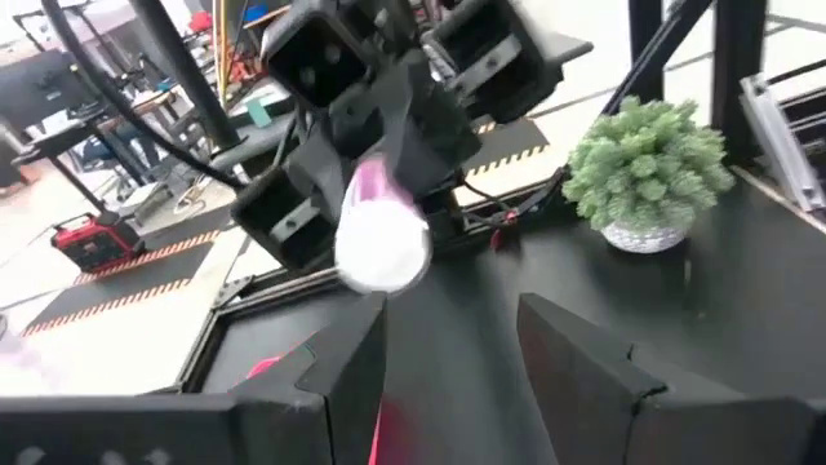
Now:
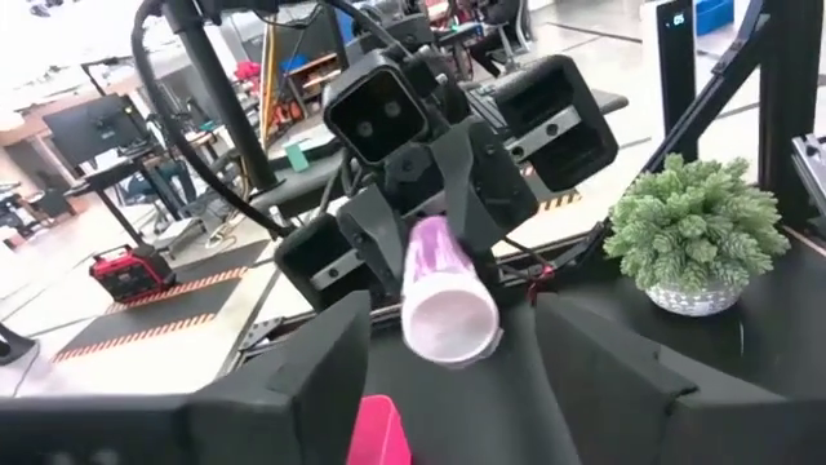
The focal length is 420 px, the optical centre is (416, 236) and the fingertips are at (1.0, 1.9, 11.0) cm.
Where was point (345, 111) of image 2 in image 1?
[285, 58]
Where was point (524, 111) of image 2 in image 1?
[463, 47]
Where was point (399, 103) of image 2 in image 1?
[338, 48]
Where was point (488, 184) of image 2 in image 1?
[430, 123]
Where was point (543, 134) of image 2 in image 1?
[483, 69]
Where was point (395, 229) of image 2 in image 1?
[340, 174]
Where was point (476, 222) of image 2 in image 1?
[417, 159]
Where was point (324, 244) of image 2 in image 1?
[279, 198]
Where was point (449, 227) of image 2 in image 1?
[386, 165]
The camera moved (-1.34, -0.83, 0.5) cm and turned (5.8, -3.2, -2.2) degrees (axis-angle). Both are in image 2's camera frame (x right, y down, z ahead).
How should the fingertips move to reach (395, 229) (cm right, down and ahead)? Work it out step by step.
In image 1: (340, 174)
Lens distortion: small
With the camera's turn undone = (340, 174) rotated by (-5.8, 3.2, 2.2) degrees = (366, 215)
Shift in x = 366 − 395 = -29 px
Pixels from centre = 366 − 416 = -50 px
Depth = (focal length × move right − pixels from centre × move ahead) / shift = (420 × (-1.34) − (-50) × 0.5) / (-29) = (-562.8 − (-25)) / (-29) = -537.8 / (-29) = 18.5 cm
Right of the camera = (x − centre x) × depth / focal length = (395 − 416) × 18.5 / 420 = -0.9 cm
Down from the camera = (y − centre y) × depth / focal length = (229 − 236) × 18.5 / 420 = -0.3 cm
Offset = (right, down, depth) − fingertips = (-0.9, -0.3, 18.5) − (1.0, 1.9, 11.0) = (-1.9, -2.2, 7.5) cm
Between the fingers? no
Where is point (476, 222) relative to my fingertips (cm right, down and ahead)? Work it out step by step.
In image 1: (417, 159)
Lens distortion: small
With the camera's turn undone = (417, 159) rotated by (-5.8, 3.2, 2.2) degrees = (442, 203)
Shift in x = 442 − 476 = -34 px
Pixels from centre = 442 − 416 = 26 px
Depth = (focal length × move right − pixels from centre × move ahead) / shift = (420 × (-1.34) − 26 × 0.5) / (-34) = (-562.8 − 13) / (-34) = -575.8 / (-34) = 16.9 cm
Right of the camera = (x − centre x) × depth / focal length = (476 − 416) × 16.9 / 420 = 2.4 cm
Down from the camera = (y − centre y) × depth / focal length = (222 − 236) × 16.9 / 420 = -0.6 cm
Offset = (right, down, depth) − fingertips = (2.4, -0.6, 16.9) − (1.0, 1.9, 11.0) = (1.4, -2.5, 5.9) cm
Between the fingers? no
